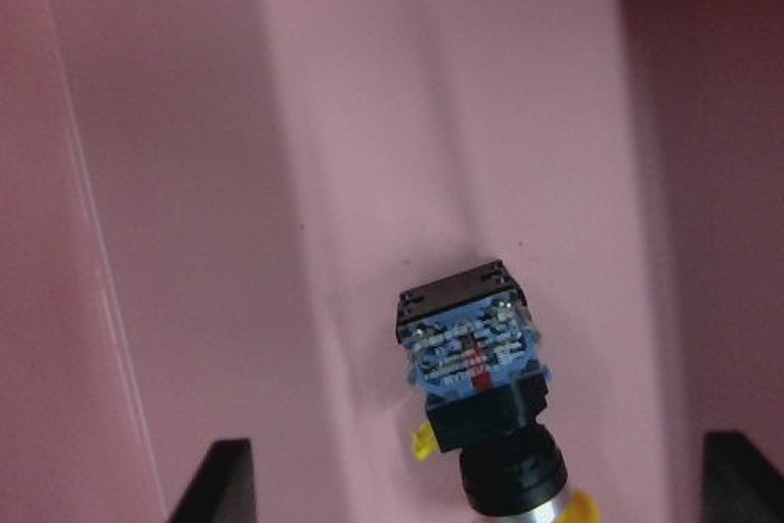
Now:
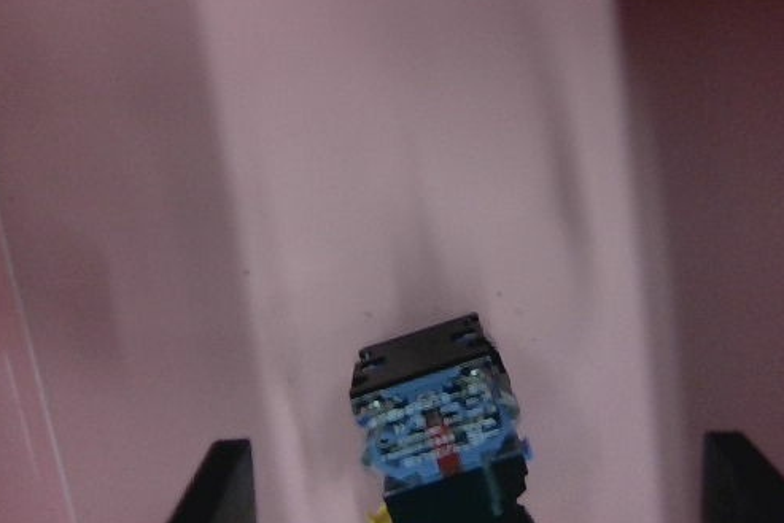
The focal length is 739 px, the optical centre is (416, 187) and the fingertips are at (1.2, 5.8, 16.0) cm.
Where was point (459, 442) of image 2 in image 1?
[490, 363]
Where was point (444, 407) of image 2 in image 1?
[477, 333]
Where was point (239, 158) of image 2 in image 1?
[296, 129]
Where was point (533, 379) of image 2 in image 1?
[550, 314]
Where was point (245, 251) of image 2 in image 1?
[301, 209]
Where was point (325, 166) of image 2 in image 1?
[369, 134]
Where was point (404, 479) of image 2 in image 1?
[443, 395]
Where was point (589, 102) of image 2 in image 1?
[596, 81]
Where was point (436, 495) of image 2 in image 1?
[470, 408]
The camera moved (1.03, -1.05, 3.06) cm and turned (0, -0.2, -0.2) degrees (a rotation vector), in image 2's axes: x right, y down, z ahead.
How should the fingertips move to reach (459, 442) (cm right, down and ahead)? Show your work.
In image 1: (490, 363)
Lens distortion: small
Corrected for the turn = (490, 363) rotated by (0, 0.2, 0.2) degrees = (492, 363)
Shift in y = 363 - 442 = -79 px
Pixels from centre = 363 - 187 = 176 px
Depth = (focal length · move down - pixels from centre · move ahead) / shift = (739 · (-1.05) - 176 · 3.06) / (-79) = (-775.95 - 538.56) / (-79) = -1314.51 / (-79) = 16.6 cm
Right of the camera = (x - centre x) · depth / focal length = (459 - 416) · 16.6 / 739 = 1.0 cm
Down from the camera = (y - centre y) · depth / focal length = (442 - 187) · 16.6 / 739 = 5.7 cm
From the fingertips = (right, down, depth) - fingertips = (1.0, 5.7, 16.6) - (1.2, 5.8, 16.0) = (-0.2, -0.1, 0.6) cm
Would closing now pinch that exact spot? maybe
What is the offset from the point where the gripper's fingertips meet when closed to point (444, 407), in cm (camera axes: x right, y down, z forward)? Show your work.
In image 1: (477, 333)
Lens distortion: small
Corrected for the turn = (477, 333) rotated by (0, 0.2, 0.2) degrees = (479, 333)
Shift in y = 333 - 407 = -74 px
Pixels from centre = 333 - 187 = 146 px
Depth = (focal length · move down - pixels from centre · move ahead) / shift = (739 · (-1.05) - 146 · 3.06) / (-74) = (-775.95 - 446.76) / (-74) = -1222.71 / (-74) = 16.5 cm
Right of the camera = (x - centre x) · depth / focal length = (444 - 416) · 16.5 / 739 = 0.6 cm
Down from the camera = (y - centre y) · depth / focal length = (407 - 187) · 16.5 / 739 = 4.9 cm
From the fingertips = (right, down, depth) - fingertips = (0.6, 4.9, 16.5) - (1.2, 5.8, 16.0) = (-0.6, -0.9, 0.5) cm
Would closing now pinch that exact spot? maybe
